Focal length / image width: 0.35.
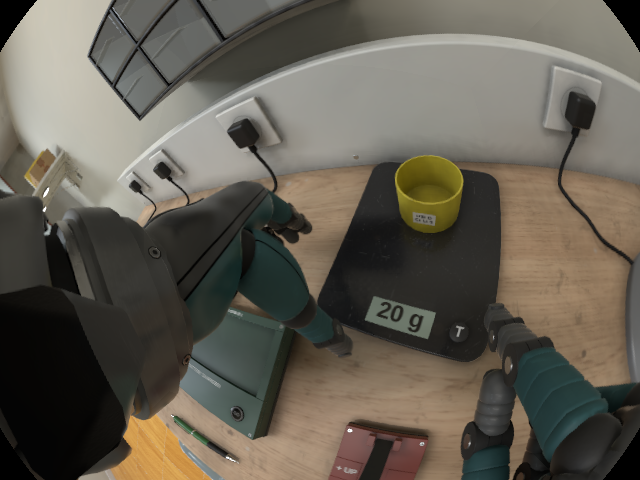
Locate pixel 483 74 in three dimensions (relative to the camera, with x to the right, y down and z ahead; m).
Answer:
(0.173, -0.175, 0.144)

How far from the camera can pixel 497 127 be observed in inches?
7.44

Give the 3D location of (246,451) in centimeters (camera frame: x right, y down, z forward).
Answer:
(-8.4, 24.1, 16.3)

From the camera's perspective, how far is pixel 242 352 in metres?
0.213

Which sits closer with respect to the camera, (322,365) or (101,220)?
(101,220)

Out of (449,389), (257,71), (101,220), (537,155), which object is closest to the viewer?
(101,220)

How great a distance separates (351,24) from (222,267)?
38.5 centimetres

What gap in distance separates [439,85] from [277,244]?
0.241m

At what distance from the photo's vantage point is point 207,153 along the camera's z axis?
0.374 metres

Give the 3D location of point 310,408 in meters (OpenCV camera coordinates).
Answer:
(-0.009, 0.166, 0.177)

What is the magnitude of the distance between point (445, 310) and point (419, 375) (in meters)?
0.063

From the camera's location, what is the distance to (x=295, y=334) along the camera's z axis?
0.730 ft

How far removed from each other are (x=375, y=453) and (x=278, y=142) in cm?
38.0

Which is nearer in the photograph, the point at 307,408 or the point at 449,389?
the point at 449,389

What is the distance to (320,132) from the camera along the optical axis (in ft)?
0.942

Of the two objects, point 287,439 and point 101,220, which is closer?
point 101,220

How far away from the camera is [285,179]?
381 millimetres

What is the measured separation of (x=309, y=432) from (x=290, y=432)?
0.022 metres

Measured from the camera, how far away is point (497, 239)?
175 millimetres

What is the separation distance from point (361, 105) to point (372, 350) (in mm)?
271

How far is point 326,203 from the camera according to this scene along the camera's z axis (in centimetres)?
31.1

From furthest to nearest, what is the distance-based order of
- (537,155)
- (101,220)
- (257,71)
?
1. (257,71)
2. (537,155)
3. (101,220)

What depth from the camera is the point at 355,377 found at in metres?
0.181
